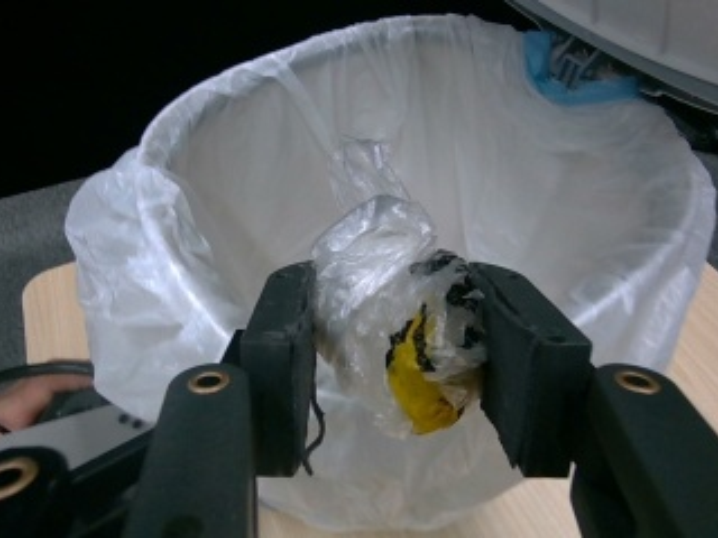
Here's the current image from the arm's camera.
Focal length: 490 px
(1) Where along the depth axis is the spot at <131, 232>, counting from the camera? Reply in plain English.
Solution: Around 17.8 cm.
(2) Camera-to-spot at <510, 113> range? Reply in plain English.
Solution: It's roughly 24.0 cm from the lens.
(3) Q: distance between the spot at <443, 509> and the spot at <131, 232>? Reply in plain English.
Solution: It's about 19.7 cm.
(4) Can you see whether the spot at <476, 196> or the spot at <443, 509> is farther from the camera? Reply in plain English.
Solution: It's the spot at <476, 196>.
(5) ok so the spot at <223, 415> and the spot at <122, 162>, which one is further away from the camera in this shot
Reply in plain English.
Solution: The spot at <122, 162> is the more distant one.
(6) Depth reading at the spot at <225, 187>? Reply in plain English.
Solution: About 26.0 cm.
